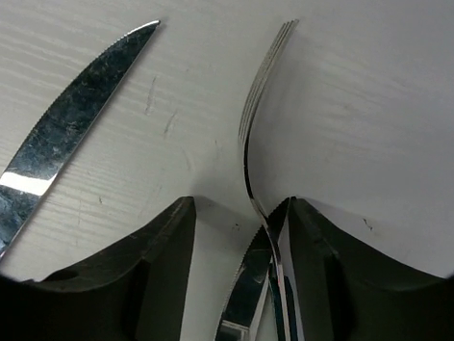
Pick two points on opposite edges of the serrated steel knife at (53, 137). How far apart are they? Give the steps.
Actual size ≈ 1.8 cm
Edges: (35, 125), (74, 151)
Size in pixels = √((74 − 35)² + (151 − 125)²) = 47 px
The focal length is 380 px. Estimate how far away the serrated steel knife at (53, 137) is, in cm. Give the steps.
Distance = focal length × actual size / size in pixels = 380 × 1.8 / 47 = 14.6 cm
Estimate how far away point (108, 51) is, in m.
0.138
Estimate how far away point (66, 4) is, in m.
0.134
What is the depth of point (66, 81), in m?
0.141
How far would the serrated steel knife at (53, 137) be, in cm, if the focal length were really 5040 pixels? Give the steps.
Distance = focal length × actual size / size in pixels = 5040 × 1.8 / 47 = 193.0 cm
